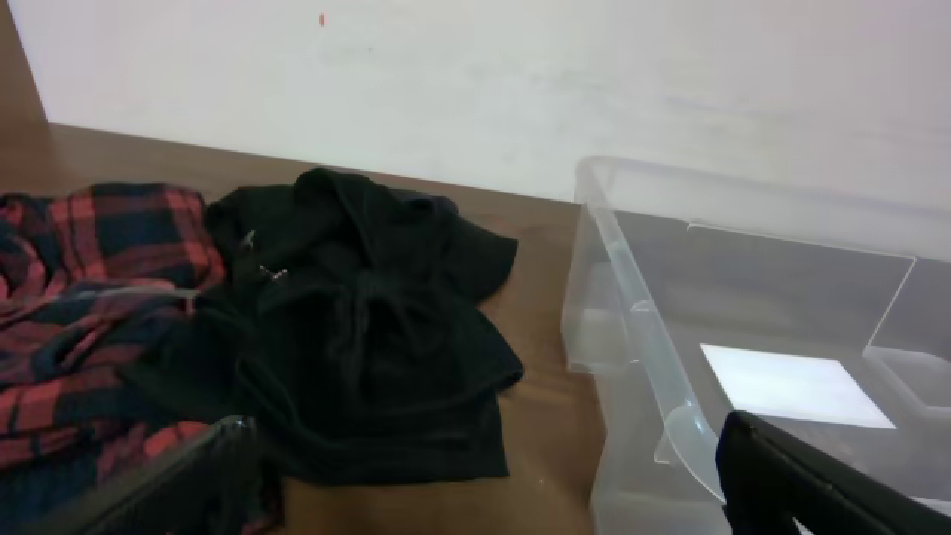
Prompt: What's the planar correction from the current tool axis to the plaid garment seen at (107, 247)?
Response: left by 25.7cm, down by 6.0cm

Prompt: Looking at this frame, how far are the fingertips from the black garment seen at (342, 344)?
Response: 19.9cm

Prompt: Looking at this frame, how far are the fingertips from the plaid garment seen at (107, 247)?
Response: 35.2cm

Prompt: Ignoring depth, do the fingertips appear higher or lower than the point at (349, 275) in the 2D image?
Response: lower

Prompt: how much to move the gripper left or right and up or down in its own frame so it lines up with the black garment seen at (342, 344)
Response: left by 7.8cm, down by 9.0cm

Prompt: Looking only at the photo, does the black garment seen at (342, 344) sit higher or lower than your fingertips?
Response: higher

